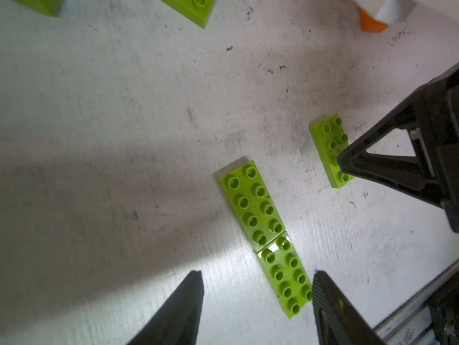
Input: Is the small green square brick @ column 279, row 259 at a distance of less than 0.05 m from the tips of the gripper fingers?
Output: no
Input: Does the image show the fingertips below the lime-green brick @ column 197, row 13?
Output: yes
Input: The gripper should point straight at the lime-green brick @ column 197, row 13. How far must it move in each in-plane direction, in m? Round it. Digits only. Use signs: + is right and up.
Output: -0.04, +0.12
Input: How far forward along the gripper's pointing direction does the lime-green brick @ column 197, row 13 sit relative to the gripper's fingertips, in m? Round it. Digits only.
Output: 0.11
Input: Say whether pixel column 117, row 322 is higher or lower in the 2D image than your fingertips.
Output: lower
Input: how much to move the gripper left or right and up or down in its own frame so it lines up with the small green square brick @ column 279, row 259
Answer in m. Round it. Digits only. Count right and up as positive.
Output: +0.02, -0.05
